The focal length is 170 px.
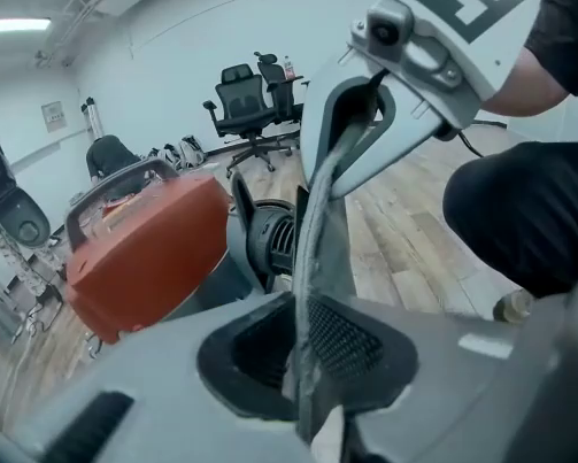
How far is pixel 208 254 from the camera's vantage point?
13.9 cm

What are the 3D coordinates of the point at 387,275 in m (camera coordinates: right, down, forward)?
(0.303, 0.142, 0.494)

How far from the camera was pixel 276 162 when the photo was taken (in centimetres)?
152.1

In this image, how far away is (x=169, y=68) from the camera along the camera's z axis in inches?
62.52

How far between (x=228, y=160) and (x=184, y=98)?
4.300 feet

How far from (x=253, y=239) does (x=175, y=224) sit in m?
0.061

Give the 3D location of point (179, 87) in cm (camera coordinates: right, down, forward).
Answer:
(-163.9, -203.5, 179.5)

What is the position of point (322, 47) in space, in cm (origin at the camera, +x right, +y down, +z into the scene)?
(41.0, -231.7, 146.8)

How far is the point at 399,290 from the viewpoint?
44.8 cm

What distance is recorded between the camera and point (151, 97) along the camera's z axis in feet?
6.018

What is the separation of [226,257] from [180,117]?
10.016 feet

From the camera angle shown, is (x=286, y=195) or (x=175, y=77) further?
(x=175, y=77)

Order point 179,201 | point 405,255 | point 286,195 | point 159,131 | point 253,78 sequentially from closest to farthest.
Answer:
point 179,201, point 405,255, point 286,195, point 253,78, point 159,131

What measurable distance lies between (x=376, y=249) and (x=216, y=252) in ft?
1.863

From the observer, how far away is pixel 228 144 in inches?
94.52

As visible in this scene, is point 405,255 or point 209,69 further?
point 209,69

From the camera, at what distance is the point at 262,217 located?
15.2cm

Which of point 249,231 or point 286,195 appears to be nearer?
point 249,231

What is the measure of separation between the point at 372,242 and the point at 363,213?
0.188 meters

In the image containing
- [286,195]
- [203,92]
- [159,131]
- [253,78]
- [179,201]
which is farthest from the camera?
[159,131]

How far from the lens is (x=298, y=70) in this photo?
66.58 inches

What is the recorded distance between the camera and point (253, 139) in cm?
140.9

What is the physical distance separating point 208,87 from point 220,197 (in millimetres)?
2788
